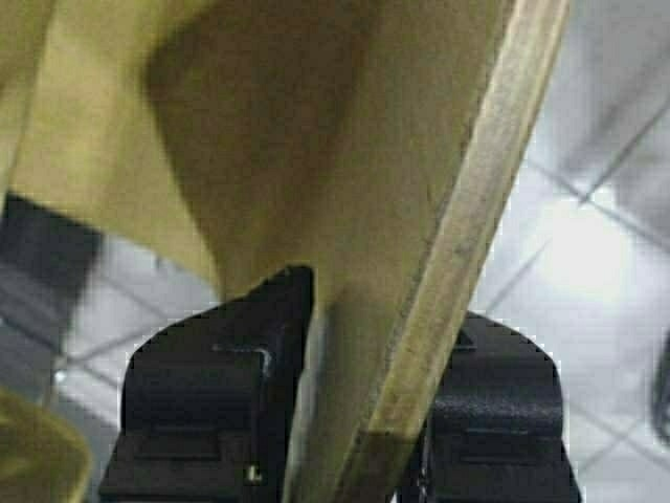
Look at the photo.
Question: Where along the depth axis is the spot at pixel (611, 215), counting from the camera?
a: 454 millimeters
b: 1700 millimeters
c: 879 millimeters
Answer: c

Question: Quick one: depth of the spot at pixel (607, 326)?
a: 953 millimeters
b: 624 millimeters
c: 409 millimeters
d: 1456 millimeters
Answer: a

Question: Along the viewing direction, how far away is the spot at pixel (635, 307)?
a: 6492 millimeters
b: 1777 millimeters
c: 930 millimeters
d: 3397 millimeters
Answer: c

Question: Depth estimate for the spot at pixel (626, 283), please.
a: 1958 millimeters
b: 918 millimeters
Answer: b

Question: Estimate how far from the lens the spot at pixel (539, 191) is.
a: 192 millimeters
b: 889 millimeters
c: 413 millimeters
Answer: b

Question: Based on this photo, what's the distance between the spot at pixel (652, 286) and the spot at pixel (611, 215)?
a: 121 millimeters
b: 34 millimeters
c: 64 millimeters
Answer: a

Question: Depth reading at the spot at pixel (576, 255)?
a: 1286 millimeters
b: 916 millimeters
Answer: b

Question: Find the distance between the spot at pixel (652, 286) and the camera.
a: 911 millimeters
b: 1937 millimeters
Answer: a

